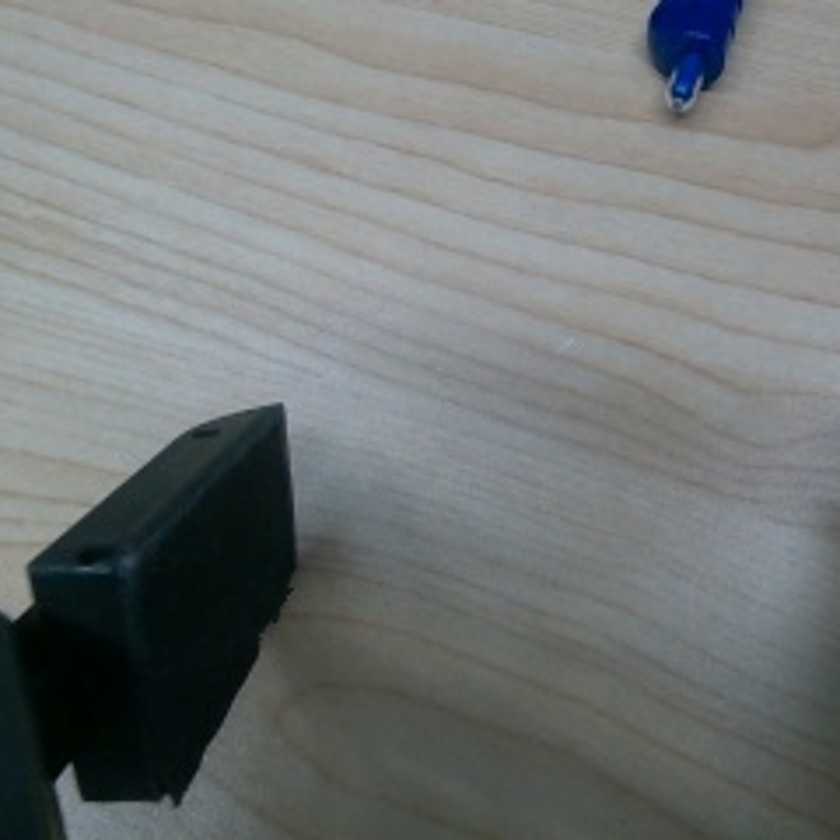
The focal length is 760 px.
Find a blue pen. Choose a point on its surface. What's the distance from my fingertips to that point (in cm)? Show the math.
Where the fingertips would meet: at (577, 463), depth ≈ 11.2 cm
Blue pen: at (680, 47), depth ≈ 13.9 cm
Forward = object depth - fingertip depth = 13.9 - 11.2 = 2.7 cm
Right of the fingertips ≈ 2.1 cm
Down from the fingertips ≈ -7.5 cm
Straight-line distance = √(forward² + right² + down²) = √(2.7² + 2.1² + (-7.5)²) = 8.2 cm
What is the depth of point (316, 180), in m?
0.134
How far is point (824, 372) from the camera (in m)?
0.117
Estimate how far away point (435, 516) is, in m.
0.108
